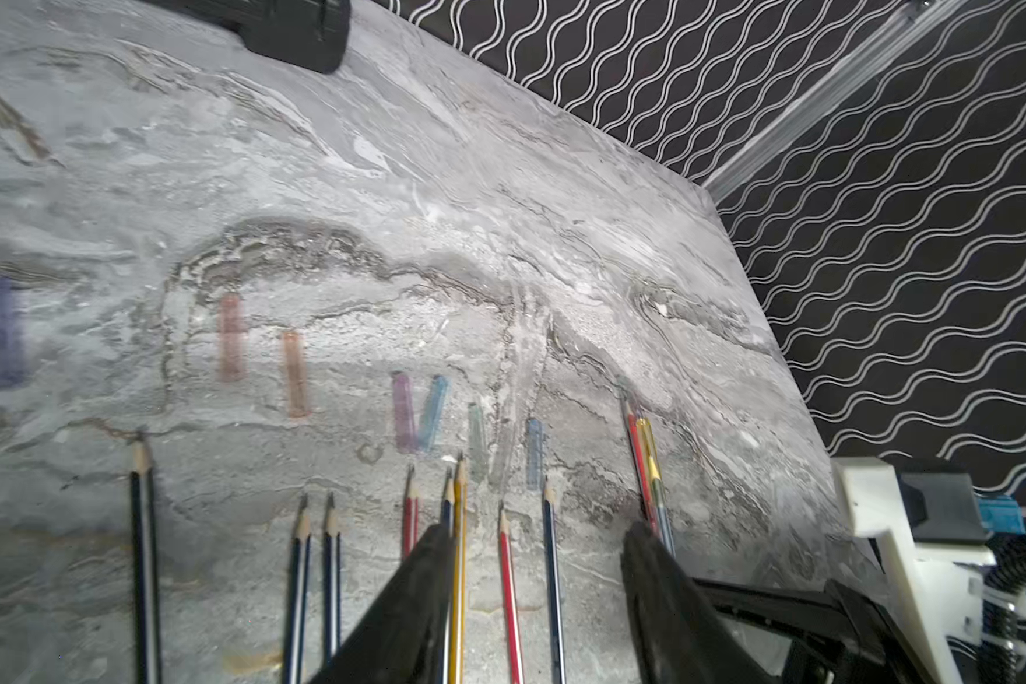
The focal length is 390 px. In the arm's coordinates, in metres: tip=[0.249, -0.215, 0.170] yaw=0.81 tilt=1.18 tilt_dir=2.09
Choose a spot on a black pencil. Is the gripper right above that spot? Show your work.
Black pencil: pixel (147, 618)
Spot straight below the gripper: (365, 588)
Error right in the picture ≈ -0.079 m
Error up in the picture ≈ -0.013 m
Picture right, in the arm's axes = (cos(yaw), sin(yaw)) = (cos(0.81), sin(0.81)) = (0.689, 0.724)
Picture up, in the arm's axes = (-sin(yaw), cos(yaw)) = (-0.724, 0.689)
Move = error right × picture right + error up × picture up = -0.079 × (0.689, 0.724) + (-0.013) × (-0.724, 0.689) = (-0.045, -0.066) m
Target = tip + move = (0.249, -0.215) + (-0.045, -0.066) = (0.204, -0.281) m
Length of the move = √((-0.045)² + (-0.066)²) = 0.080 m
Lined up (within 0.02 m)? 0.080 ≥ 0.02, so no
